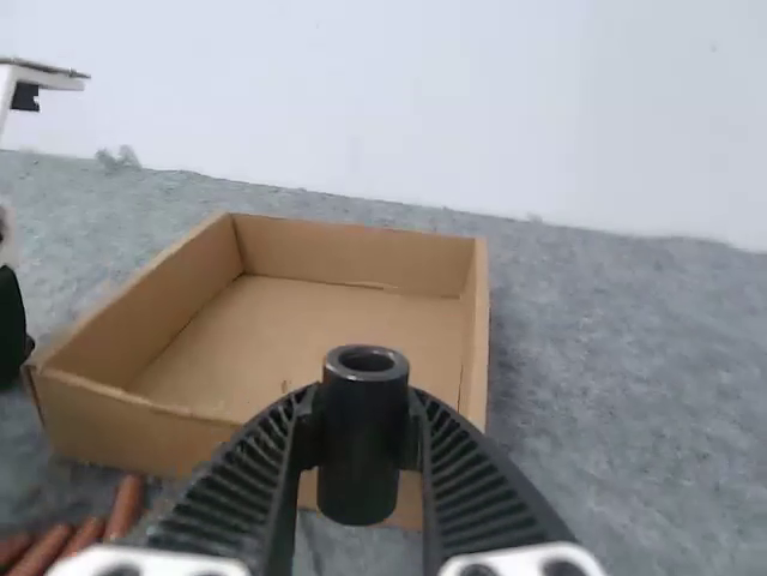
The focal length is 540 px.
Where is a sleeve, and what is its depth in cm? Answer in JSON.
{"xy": [363, 438], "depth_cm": 11.2}
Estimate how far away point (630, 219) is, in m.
0.404
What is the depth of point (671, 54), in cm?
34.7
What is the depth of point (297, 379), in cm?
24.8
